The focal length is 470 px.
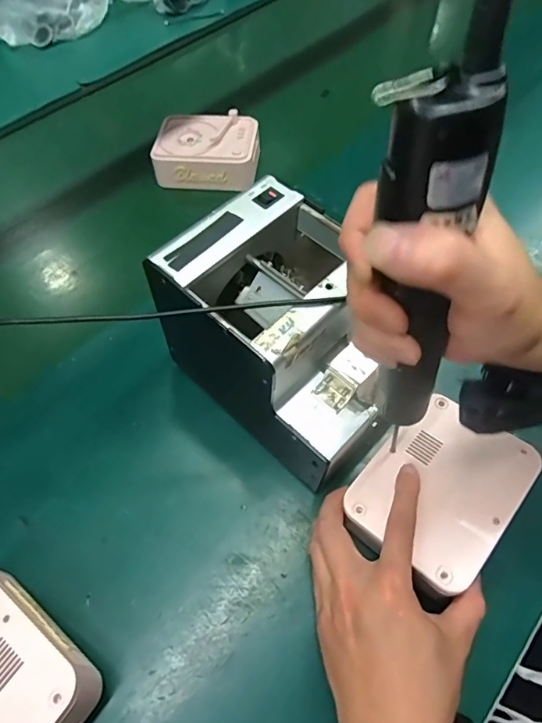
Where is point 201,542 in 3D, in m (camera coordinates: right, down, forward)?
(-0.055, 0.143, 0.369)

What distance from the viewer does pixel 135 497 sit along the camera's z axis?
15.20 inches

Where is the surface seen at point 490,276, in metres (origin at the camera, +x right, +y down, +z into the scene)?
(0.085, -0.033, 0.181)

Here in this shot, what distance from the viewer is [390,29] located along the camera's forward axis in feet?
2.874

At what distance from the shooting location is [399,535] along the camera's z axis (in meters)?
0.308

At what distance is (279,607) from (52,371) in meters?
0.295

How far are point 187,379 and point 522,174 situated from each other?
498mm

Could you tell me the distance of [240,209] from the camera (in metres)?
0.343

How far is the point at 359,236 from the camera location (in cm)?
21.8

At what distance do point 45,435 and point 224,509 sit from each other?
6.94 inches

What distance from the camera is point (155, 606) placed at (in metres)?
0.347

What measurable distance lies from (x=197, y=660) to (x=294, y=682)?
0.069m

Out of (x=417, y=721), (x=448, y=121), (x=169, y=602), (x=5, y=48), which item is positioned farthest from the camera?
(x=5, y=48)

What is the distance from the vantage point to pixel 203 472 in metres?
0.395

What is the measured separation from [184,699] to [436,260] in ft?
1.072

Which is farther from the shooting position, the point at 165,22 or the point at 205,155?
the point at 165,22

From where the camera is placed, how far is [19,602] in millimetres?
305

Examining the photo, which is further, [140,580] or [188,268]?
[140,580]

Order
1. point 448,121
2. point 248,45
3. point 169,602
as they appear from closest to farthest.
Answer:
point 448,121, point 169,602, point 248,45

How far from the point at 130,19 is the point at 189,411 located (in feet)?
2.605

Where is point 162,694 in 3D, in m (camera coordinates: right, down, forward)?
(-0.074, 0.227, 0.320)

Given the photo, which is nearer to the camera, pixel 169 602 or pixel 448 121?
pixel 448 121

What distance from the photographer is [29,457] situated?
40.9 centimetres
